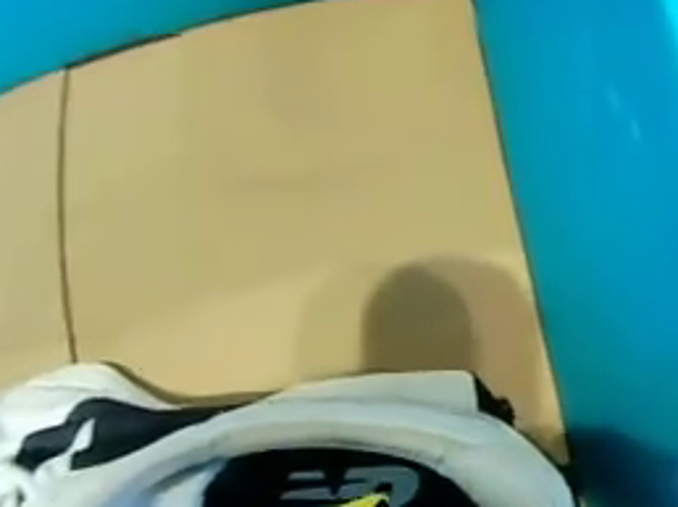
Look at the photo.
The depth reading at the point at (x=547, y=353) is 0.216 meters.
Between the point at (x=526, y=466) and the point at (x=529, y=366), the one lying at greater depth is the point at (x=529, y=366).
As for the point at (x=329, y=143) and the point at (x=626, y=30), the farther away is the point at (x=329, y=143).
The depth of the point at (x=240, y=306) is 0.229 meters.
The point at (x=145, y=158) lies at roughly 0.244 meters from the camera.
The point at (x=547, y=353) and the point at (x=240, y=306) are 0.130 meters apart.
